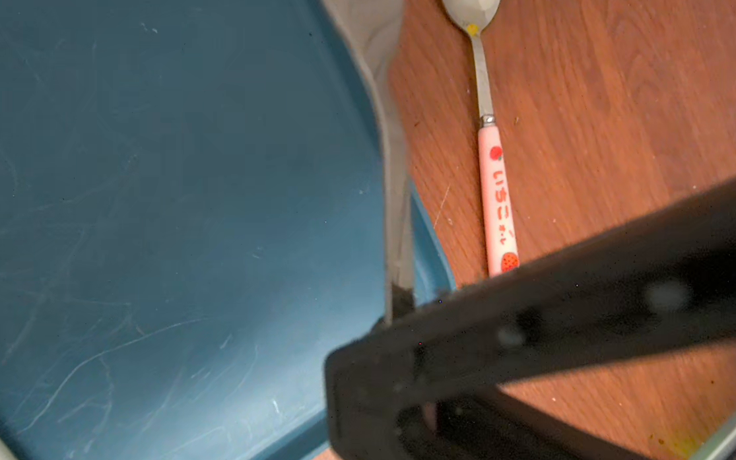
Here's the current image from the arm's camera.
Q: Measured from the camera, is the surface at (x=175, y=26) farther than the matching pink-handled steel spoon at (x=486, y=119)? (yes/no)
A: no
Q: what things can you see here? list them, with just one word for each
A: tray, spoon, utensil, gripper, table
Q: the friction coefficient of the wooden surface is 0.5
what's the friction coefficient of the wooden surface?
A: the wooden surface has a friction coefficient of 0.5.
Q: Check whether the surface at (x=454, y=266) lies at a greater depth than the surface at (x=676, y=167). (yes/no)
A: no
Q: Is the surface at (x=487, y=92) more remote from the camera than the surface at (x=25, y=54)? (yes/no)
A: yes
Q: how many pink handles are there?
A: there is one pink handle.
Q: If you stretched a string from the matching pink-handled steel spoon at (x=486, y=119) straight to the surface at (x=25, y=54), how long would it be?
A: Roughly 179 mm in a straight line.
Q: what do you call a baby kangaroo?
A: a joey
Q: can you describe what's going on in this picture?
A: a black gripper reaches in over a scratched blue tray on a brown wooden surface, next to a grey metal utensil. to the right of the tray lies a metal spoon with a pink handle that has red japanese writing on it.
